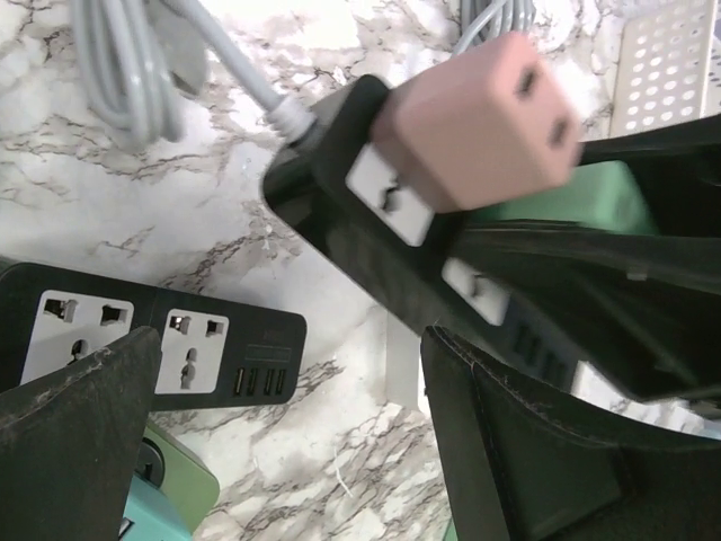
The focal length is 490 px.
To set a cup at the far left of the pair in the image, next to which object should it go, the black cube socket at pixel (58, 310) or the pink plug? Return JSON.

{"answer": "the black cube socket"}

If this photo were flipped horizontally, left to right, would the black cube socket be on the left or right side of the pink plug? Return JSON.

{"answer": "right"}

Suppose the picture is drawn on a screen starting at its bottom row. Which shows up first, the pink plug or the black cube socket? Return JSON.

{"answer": "the black cube socket"}

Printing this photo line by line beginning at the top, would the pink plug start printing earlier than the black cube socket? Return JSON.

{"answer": "yes"}

